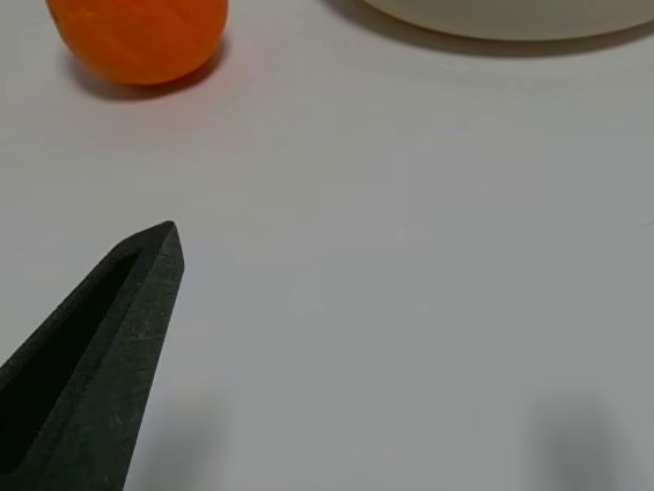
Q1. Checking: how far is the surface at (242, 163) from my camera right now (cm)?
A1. approx. 30.2 cm

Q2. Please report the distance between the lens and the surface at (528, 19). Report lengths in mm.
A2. approx. 317 mm

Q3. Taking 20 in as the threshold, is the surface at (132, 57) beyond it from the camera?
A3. no

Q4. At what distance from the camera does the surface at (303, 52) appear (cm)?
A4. approx. 36.3 cm

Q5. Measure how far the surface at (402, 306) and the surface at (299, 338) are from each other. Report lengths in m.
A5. approx. 0.034 m

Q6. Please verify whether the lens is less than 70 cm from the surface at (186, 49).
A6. yes

